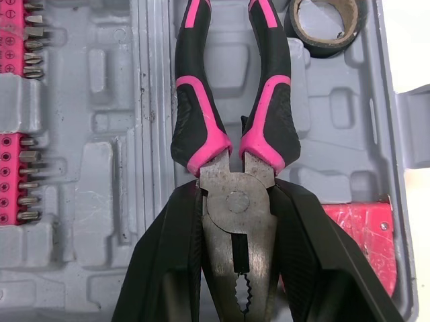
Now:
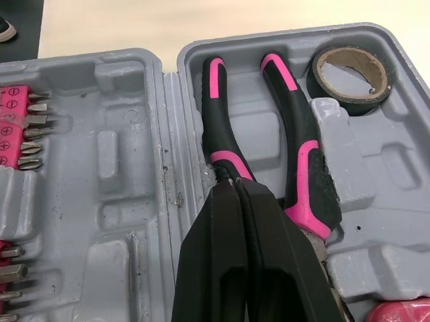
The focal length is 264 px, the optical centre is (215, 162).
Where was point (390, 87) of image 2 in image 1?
[355, 34]
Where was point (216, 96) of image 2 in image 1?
[191, 25]
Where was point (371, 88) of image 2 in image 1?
[341, 31]
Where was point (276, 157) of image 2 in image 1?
[239, 88]
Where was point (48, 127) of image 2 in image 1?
[45, 38]
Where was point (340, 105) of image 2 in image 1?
[305, 47]
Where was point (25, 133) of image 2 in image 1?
[26, 44]
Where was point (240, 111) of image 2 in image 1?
[218, 40]
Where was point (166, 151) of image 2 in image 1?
[144, 75]
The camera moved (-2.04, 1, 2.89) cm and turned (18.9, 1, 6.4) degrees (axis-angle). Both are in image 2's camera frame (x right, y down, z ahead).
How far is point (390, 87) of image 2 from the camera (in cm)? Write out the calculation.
Same point in image 1: (355, 34)
Lens distortion: small
Without the rotation = (355, 34) rotated by (-18.9, -1, -6.4) degrees = (327, 118)
Parallax in x = 327 - 390 = -63 px
Pixels from centre = 327 - 215 = 112 px
Depth = (focal length × move right - pixels from centre × move ahead) / parallax = (264 × (-2.04) - 112 × 2.89) / (-63) = (-538.56 - 323.68) / (-63) = -862.24 / (-63) = 13.7 cm
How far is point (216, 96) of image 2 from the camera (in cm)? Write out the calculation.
Same point in image 1: (191, 25)
Lens distortion: small
Without the rotation = (191, 25) rotated by (-18.9, -1, -6.4) degrees = (180, 125)
Parallax in x = 180 - 216 = -36 px
Pixels from centre = 180 - 215 = -35 px
Depth = (focal length × move right - pixels from centre × move ahead) / parallax = (264 × (-2.04) - (-35) × 2.89) / (-36) = (-538.56 - (-101.15)) / (-36) = -437.41 / (-36) = 12.2 cm
